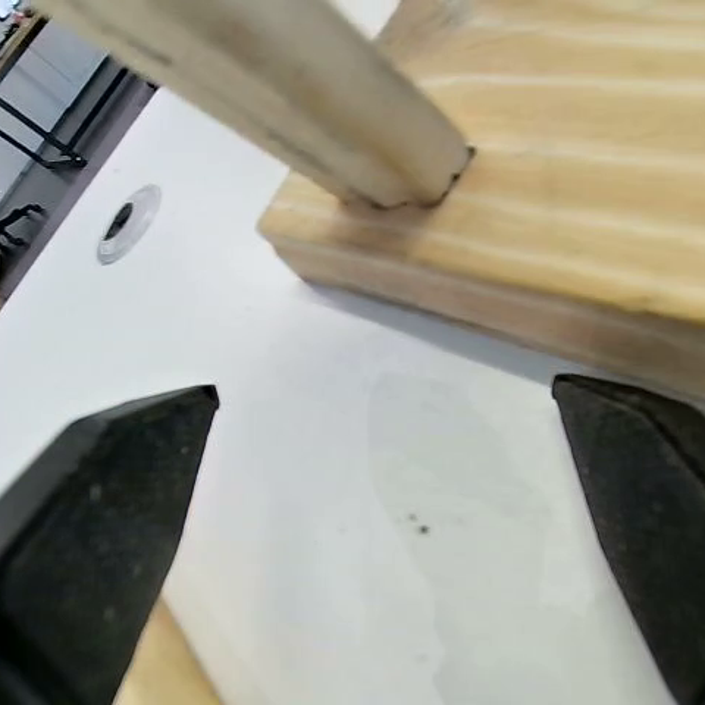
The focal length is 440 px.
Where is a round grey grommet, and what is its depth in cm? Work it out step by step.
Position in the image: (132, 219)
Edge pixels: (100, 261), (158, 188)
Apparent size = √((158 - 100)² + (261 - 188)²) = 93 px
Actual size ≈ 6.7 cm
Depth = focal length × actual size / apparent size = 440 × 6.7 / 93 = 31.7 cm
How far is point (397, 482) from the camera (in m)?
0.124
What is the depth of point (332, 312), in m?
0.167
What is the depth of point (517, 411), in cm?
11.3
